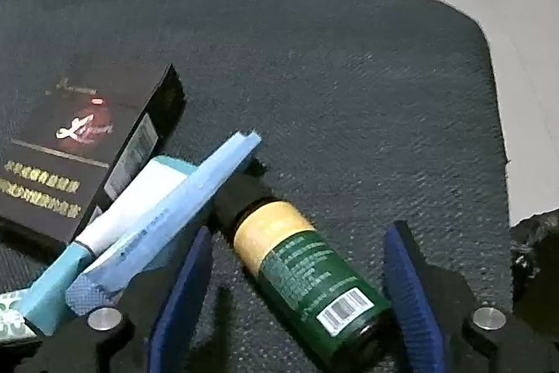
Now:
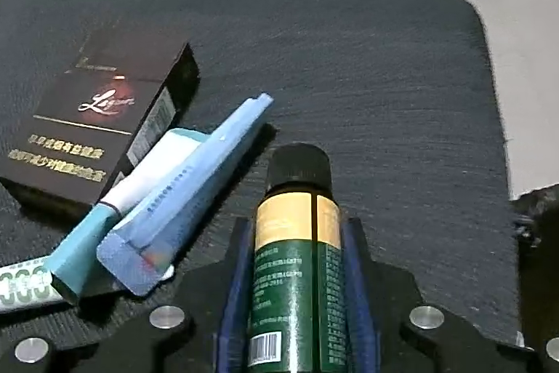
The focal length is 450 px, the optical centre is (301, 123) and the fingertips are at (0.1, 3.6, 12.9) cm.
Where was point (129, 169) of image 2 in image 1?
[107, 204]
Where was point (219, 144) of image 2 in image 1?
[199, 189]
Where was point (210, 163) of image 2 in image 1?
[189, 209]
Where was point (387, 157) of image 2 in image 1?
[378, 191]
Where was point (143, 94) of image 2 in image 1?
[122, 121]
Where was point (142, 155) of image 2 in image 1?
[121, 188]
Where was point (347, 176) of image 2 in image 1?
[336, 211]
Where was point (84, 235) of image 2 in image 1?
[56, 277]
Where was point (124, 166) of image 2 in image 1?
[101, 200]
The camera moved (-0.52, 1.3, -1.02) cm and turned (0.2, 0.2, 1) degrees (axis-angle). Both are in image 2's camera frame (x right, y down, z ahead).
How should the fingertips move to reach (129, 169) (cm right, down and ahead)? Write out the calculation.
In image 1: (107, 204)
Lens distortion: too large to triangulate
Depth by eye ≈ 15.2 cm
Right of the camera ≈ -6.1 cm
Down from the camera ≈ 1.7 cm
From the fingertips = (right, down, depth) - fingertips = (-6.1, 1.7, 15.2) - (0.1, 3.6, 12.9) = (-6.2, -1.9, 2.3) cm
Is that point where the fingertips would close? no
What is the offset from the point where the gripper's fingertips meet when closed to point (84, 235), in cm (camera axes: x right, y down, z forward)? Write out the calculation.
In image 1: (56, 277)
Lens distortion: too large to triangulate
Depth by eye ≈ 12.0 cm
Right of the camera ≈ -6.5 cm
Down from the camera ≈ 3.3 cm
From the fingertips = (right, down, depth) - fingertips = (-6.5, 3.3, 12.0) - (0.1, 3.6, 12.9) = (-6.6, -0.3, -0.9) cm
Is that point where the fingertips would close? no
